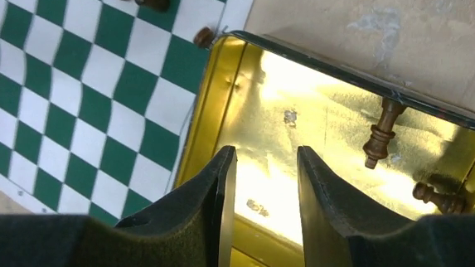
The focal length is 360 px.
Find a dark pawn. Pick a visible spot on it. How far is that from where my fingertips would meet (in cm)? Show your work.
Where the fingertips would meet: pixel (266, 152), depth ≈ 15.0 cm
Dark pawn: pixel (154, 0), depth ≈ 26.7 cm
Ahead = object depth − fingertip depth = 26.7 − 15.0 = 11.7 cm
Right of the fingertips ≈ -8.5 cm
Down from the fingertips ≈ -10.1 cm
Distance = √(ahead² + right² + down²) = √(11.7² + (-8.5)² + (-10.1)²) = 17.6 cm
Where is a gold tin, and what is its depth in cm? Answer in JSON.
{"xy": [284, 99], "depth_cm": 25.8}
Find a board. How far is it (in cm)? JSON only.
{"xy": [71, 68], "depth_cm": 32.6}
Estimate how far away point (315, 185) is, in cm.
9.9
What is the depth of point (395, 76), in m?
0.233
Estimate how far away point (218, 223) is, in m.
0.093
